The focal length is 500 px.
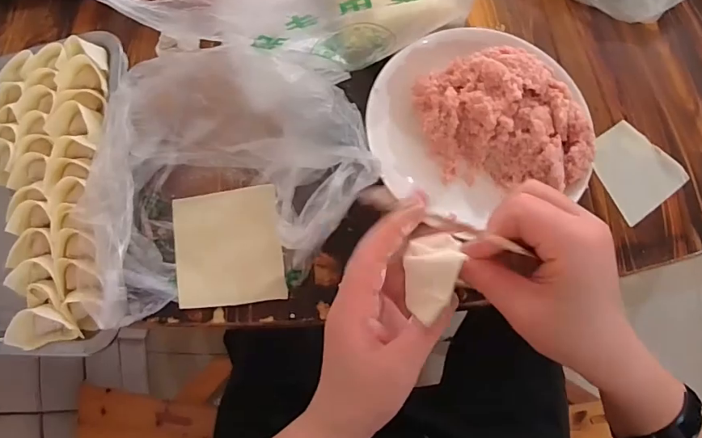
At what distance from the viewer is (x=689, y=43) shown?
18.39 inches

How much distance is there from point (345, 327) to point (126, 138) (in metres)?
0.214

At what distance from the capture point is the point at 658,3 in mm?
437

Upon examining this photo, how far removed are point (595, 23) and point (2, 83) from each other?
63.3 cm

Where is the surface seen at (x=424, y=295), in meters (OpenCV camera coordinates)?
(0.042, 0.045, 0.284)

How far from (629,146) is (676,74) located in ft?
0.438

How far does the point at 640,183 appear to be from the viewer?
1.353 feet

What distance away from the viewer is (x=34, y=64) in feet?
1.340

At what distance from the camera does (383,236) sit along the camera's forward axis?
0.294 m

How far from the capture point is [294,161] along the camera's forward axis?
38.9 cm

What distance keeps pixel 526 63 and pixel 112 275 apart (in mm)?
359

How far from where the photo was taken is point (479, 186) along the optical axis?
1.351 feet

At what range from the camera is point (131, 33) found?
1.533 feet

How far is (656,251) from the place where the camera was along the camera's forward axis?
397 mm

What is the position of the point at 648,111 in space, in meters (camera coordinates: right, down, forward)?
(0.308, -0.098, 0.438)

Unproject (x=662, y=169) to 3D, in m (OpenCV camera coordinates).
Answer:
(0.302, -0.035, 0.414)
